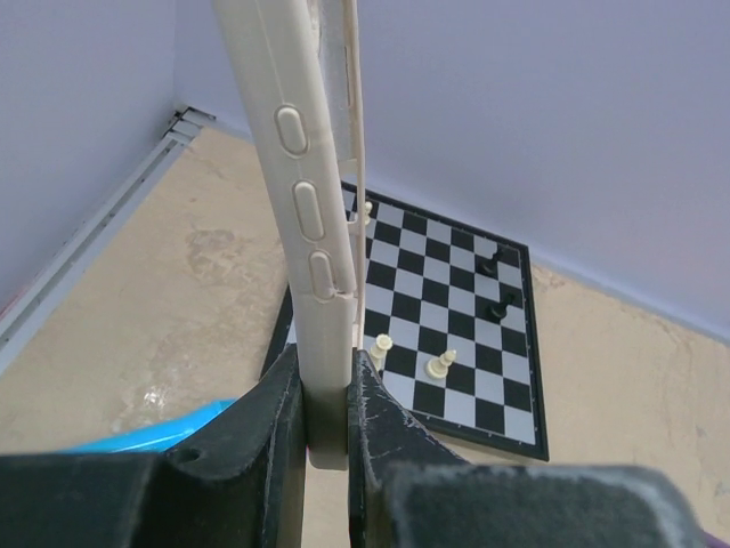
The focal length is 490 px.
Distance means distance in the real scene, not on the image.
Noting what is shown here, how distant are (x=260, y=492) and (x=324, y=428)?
51 millimetres

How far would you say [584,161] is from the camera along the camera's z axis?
630mm

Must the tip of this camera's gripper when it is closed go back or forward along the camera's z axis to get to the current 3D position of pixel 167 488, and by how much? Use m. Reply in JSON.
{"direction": "back", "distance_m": 0.107}

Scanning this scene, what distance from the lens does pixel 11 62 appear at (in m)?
0.38

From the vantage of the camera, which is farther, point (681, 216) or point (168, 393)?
point (681, 216)

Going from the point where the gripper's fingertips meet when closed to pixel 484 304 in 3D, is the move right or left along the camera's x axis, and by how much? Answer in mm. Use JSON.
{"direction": "right", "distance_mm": 160}

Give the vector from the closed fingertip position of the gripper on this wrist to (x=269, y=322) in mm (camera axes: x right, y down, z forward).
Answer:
(-93, 27, 383)

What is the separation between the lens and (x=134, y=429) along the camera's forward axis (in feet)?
1.39

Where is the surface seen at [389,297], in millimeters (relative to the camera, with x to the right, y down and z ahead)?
(28, 28, 578)

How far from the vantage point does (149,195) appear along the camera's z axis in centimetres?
58.1

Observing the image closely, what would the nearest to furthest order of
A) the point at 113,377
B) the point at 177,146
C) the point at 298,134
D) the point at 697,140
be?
the point at 298,134, the point at 113,377, the point at 697,140, the point at 177,146

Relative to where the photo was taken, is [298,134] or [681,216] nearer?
[298,134]

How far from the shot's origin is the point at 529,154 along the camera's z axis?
2.105 feet

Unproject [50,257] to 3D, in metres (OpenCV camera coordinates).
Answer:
(-0.347, -0.018, 0.530)

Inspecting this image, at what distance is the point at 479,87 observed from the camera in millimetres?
590

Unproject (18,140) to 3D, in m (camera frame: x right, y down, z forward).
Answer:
(-0.303, -0.116, 0.419)

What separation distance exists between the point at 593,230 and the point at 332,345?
0.69 metres

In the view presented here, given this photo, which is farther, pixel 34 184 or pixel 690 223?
pixel 690 223

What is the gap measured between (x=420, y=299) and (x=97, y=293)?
0.35 metres

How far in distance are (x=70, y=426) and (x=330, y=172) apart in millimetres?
437

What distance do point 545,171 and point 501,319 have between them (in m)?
0.21

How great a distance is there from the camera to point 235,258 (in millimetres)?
567

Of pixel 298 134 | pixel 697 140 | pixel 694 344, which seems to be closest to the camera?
pixel 298 134

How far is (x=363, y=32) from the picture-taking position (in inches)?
22.58

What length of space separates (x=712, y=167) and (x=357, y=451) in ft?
2.26

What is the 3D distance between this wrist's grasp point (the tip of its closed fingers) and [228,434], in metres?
0.07

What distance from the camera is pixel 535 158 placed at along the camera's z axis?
0.64 meters
